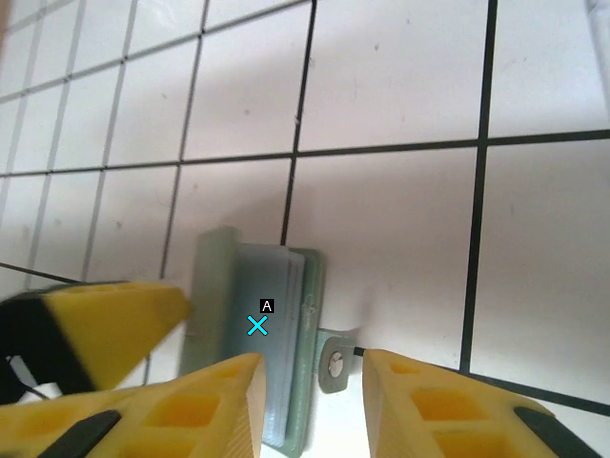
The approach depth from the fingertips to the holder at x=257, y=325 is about 8 centimetres.
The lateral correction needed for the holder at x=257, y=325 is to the left.
